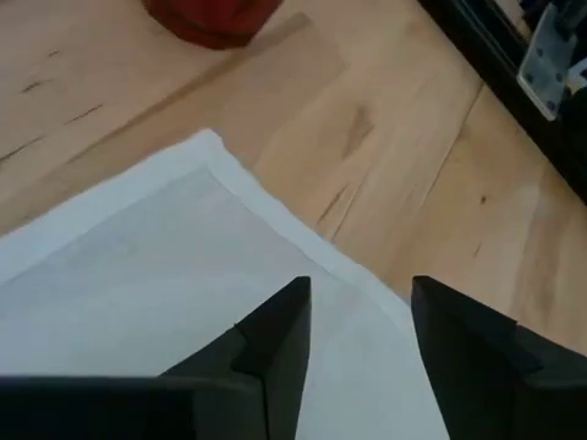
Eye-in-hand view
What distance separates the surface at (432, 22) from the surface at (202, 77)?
Approximately 22 centimetres.
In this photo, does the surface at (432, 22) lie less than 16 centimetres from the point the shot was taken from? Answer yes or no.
No.
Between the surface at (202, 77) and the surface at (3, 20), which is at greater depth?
The surface at (202, 77).
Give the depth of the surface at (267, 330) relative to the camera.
Approximately 7 centimetres.
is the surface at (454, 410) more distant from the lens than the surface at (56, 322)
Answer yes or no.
No.
